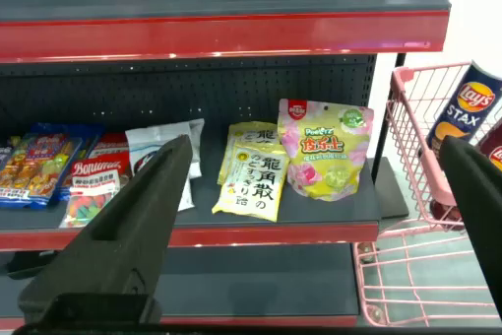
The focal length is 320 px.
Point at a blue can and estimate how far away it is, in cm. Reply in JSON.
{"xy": [490, 74], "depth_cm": 46.5}
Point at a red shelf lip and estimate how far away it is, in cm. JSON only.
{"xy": [390, 31], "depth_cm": 33.4}
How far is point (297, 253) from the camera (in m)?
1.033
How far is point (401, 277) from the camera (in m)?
1.061
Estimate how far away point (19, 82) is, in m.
0.746
